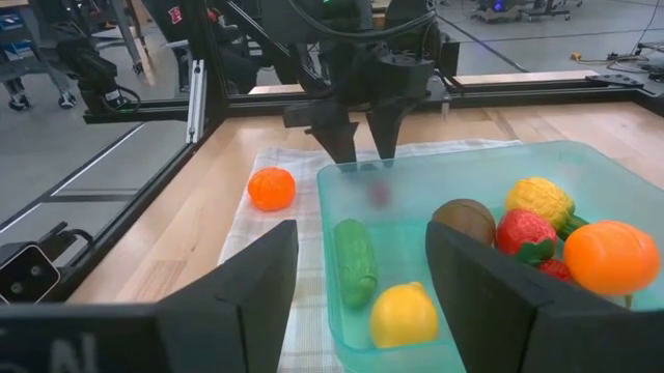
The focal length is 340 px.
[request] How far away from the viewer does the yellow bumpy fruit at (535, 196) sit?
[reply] Approx. 29.4 centimeters
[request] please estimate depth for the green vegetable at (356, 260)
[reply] Approx. 26.7 centimeters
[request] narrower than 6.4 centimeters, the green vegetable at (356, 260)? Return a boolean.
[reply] True
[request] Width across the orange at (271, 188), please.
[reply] Approx. 5.1 centimeters
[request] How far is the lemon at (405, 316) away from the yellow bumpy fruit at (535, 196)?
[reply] Approx. 17.6 centimeters
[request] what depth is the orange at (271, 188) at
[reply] Approx. 36.2 centimeters
